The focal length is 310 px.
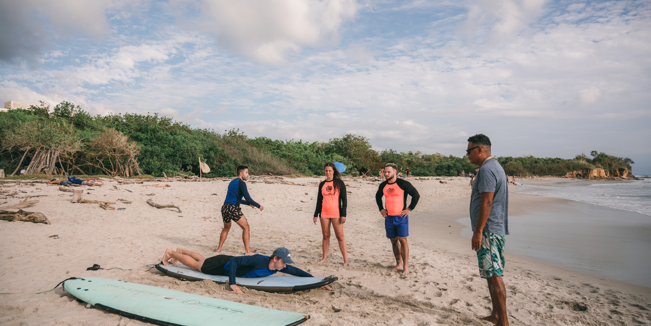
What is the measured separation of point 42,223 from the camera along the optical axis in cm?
723

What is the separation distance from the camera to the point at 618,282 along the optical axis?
4.94 meters

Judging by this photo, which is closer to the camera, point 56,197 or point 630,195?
point 56,197

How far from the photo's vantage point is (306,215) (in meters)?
11.6

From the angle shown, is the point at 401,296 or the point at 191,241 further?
the point at 191,241

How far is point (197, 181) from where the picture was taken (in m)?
16.5

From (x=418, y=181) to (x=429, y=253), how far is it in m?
25.0

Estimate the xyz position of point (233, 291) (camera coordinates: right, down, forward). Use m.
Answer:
(-1.19, 1.66, 4.00)

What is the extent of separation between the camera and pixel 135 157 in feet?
68.4

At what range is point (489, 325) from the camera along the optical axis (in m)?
3.22

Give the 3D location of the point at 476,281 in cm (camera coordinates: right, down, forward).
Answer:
(223, 176, 457)

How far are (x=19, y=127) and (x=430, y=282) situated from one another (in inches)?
897

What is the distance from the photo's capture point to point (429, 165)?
45.6 meters

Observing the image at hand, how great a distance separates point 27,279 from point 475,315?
18.8 ft

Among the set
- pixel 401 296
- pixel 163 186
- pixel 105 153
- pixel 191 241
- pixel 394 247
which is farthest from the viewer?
pixel 105 153

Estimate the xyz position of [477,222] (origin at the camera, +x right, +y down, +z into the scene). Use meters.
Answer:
(1.48, 0.59, 3.01)

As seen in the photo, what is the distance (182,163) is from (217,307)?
21473mm

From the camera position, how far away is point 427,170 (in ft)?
146

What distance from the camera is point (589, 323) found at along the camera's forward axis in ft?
11.0

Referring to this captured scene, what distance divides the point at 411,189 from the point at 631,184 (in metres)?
51.3

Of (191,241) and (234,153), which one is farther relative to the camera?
(234,153)

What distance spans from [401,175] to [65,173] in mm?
29608

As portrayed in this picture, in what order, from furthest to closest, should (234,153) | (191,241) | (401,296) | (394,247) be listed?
1. (234,153)
2. (191,241)
3. (394,247)
4. (401,296)
